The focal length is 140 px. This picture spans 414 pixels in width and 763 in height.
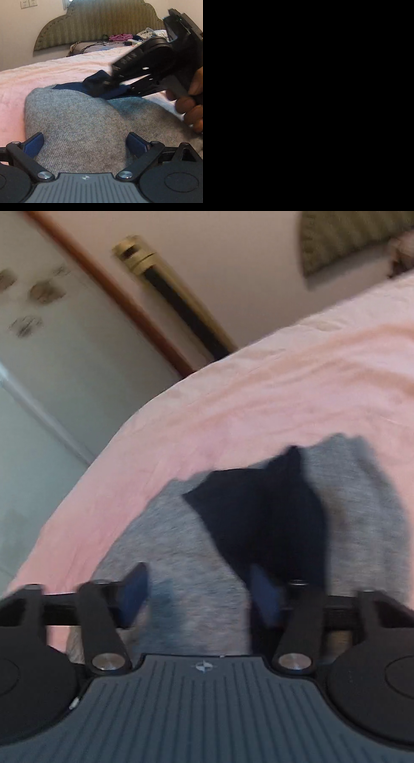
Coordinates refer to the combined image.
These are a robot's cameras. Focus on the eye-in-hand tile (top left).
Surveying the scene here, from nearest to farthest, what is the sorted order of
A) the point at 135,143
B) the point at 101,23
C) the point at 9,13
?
the point at 135,143 → the point at 9,13 → the point at 101,23

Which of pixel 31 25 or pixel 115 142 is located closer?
pixel 115 142

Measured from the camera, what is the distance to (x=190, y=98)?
0.152 meters

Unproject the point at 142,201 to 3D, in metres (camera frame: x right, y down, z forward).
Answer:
(0.019, 0.041, 0.044)

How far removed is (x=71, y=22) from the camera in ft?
4.232

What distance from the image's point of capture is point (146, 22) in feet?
5.703

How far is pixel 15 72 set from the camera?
19.45 inches

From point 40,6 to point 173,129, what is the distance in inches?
60.75

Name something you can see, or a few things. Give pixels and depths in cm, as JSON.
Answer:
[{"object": "small grey garment", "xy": [77, 122], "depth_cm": 14.9}, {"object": "padded headboard", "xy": [96, 16], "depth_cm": 138.4}]

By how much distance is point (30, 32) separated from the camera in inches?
45.14

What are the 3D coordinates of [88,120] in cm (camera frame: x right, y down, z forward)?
(-1.4, 2.2, 15.3)

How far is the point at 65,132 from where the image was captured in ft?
0.449

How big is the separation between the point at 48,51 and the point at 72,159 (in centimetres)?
145.7

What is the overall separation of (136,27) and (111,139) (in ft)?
6.472

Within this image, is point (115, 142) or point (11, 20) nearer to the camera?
point (115, 142)

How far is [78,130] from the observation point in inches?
5.48

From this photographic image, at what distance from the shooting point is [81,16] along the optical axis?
4.291ft

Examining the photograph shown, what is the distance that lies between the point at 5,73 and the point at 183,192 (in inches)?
26.61
